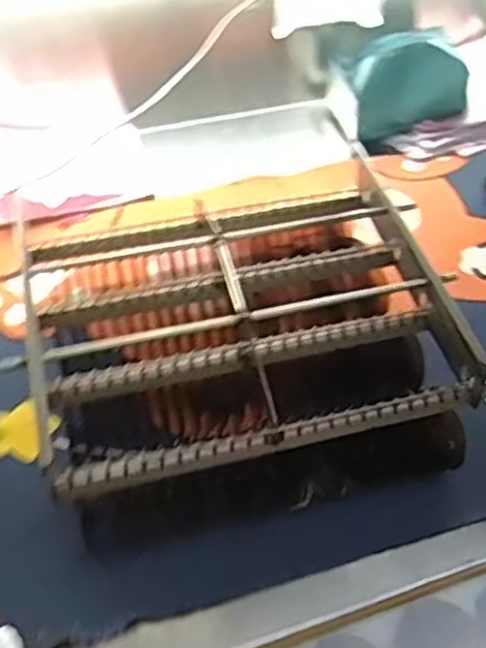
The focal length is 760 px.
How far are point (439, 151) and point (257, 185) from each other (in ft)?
0.72

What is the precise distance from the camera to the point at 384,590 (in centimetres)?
53.0

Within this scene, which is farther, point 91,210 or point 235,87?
point 235,87

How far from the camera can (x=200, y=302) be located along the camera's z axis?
0.63 meters

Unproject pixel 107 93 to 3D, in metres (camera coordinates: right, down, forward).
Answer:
(-0.156, -0.268, 0.898)

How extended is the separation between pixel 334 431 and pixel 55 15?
0.59 meters

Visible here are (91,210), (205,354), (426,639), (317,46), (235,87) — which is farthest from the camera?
(235,87)

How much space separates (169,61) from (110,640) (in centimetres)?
64.4

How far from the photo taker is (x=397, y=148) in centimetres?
86.2

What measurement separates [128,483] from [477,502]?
0.877 ft

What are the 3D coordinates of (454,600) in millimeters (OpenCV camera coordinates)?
(149, 195, 523)

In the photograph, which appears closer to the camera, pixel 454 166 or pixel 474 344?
pixel 474 344

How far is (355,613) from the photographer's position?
51.7 centimetres

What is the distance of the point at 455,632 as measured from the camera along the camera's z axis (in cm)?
50.9

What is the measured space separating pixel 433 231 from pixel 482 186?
0.228ft

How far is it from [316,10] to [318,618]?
2.103ft

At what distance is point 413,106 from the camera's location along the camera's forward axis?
0.87 m

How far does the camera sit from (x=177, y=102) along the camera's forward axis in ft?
3.96

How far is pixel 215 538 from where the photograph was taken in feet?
1.76

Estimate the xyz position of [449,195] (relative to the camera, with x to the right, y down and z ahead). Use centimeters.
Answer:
(22.0, -13.7, 79.9)

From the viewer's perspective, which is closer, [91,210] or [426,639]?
[426,639]

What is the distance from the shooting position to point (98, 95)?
89.9 centimetres

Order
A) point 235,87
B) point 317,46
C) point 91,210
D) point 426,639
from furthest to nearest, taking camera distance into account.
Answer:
point 235,87 → point 317,46 → point 91,210 → point 426,639
